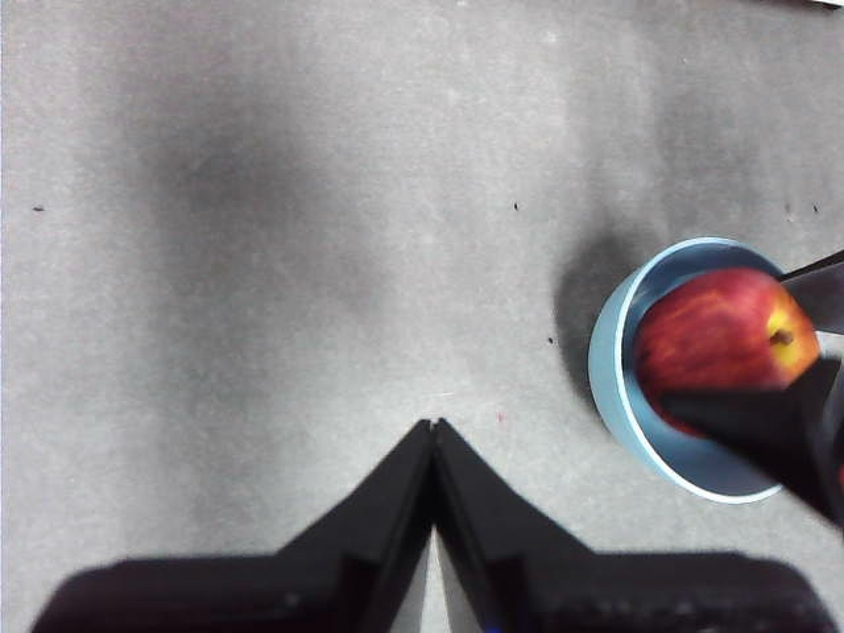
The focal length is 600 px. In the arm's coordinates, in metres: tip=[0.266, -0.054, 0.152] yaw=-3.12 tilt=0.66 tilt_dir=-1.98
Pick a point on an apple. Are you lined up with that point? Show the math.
Apple: pixel (719, 336)
Going straight down, the gripper lands at: (335, 449)
Gap right in the picture ≈ 0.143 m
Gap up in the picture ≈ 0.044 m
Picture right, in the arm's axes = (cos(yaw), sin(yaw)) = (cos(-3.12), sin(-3.12)) = (-1.000, -0.022)
Picture up, in the arm's axes = (-sin(yaw), cos(yaw)) = (0.022, -1.000)
Move = gap right × picture right + gap up × picture up = 0.143 × (-1.000, -0.022) + 0.044 × (0.022, -1.000) = (-0.142, -0.047) m
Target = tip + move = (0.266, -0.054) + (-0.142, -0.047) = (0.124, -0.101) m
Length of the move = √((-0.142)² + (-0.047)²) = 0.150 m
Lined up (within 0.02 m)? 0.150 ≥ 0.02, so no
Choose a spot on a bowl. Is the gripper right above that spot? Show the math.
Bowl: pixel (608, 384)
Going straight down, the gripper lands at: (335, 449)
Gap right in the picture ≈ 0.112 m
Gap up in the picture ≈ 0.027 m
Picture right, in the arm's axes = (cos(yaw), sin(yaw)) = (cos(-3.12), sin(-3.12)) = (-1.000, -0.022)
Picture up, in the arm's axes = (-sin(yaw), cos(yaw)) = (0.022, -1.000)
Move = gap right × picture right + gap up × picture up = 0.112 × (-1.000, -0.022) + 0.027 × (0.022, -1.000) = (-0.111, -0.029) m
Target = tip + move = (0.266, -0.054) + (-0.111, -0.029) = (0.155, -0.083) m
Length of the move = √((-0.111)² + (-0.029)²) = 0.115 m
Lined up (within 0.02 m)? 0.115 ≥ 0.02, so no
